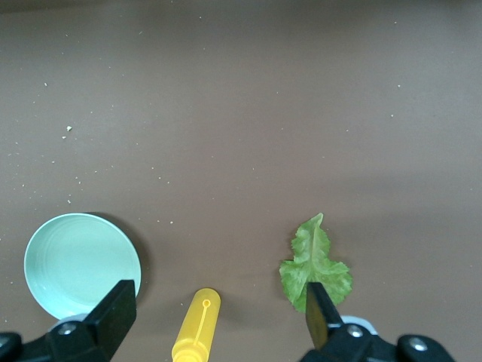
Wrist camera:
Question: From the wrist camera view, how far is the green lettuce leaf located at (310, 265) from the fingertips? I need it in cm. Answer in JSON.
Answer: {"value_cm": 34.5}

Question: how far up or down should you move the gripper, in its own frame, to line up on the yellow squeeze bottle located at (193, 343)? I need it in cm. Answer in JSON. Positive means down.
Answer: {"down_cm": 16.6}

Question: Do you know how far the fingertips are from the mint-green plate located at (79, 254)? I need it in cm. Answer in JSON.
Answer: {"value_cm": 43.3}

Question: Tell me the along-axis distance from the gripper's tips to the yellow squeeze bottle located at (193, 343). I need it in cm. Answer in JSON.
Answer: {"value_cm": 18.4}

